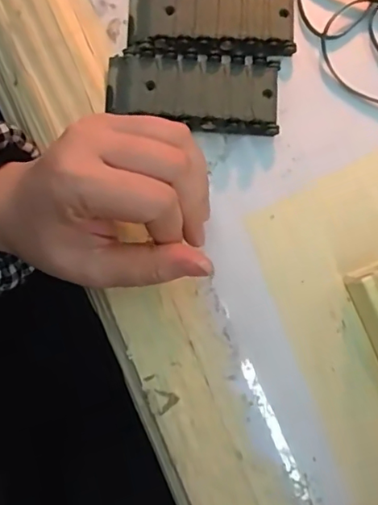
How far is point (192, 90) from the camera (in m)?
0.303
